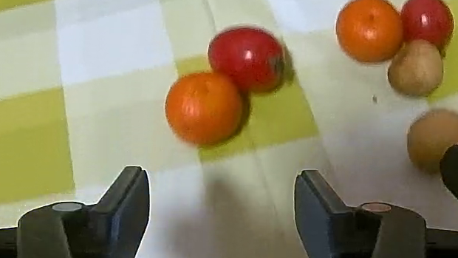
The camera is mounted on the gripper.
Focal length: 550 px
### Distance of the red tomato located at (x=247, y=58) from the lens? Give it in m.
about 0.236 metres

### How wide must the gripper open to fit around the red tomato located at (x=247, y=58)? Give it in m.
about 0.035 metres

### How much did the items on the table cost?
Can't tell from the photo

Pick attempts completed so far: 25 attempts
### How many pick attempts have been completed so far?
25 attempts

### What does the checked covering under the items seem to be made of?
Fabric, or possibly vinyl

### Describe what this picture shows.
A robot gripper's two dark fingers reach over a checked tablecloth holding orange, red and brown round items that look like fruit or vegetables.

